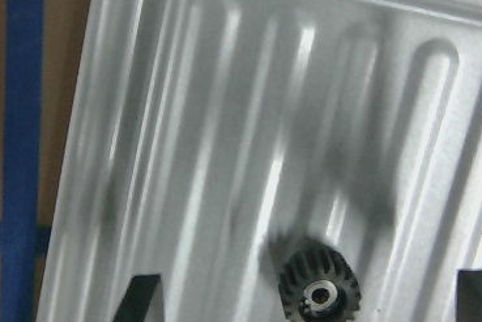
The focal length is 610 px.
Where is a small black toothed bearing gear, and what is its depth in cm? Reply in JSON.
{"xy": [319, 286], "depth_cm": 16.6}
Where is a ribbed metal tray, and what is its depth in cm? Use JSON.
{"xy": [423, 100], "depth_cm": 16.6}
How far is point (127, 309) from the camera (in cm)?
13.2
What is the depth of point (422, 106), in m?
0.166
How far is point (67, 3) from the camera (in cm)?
16.1
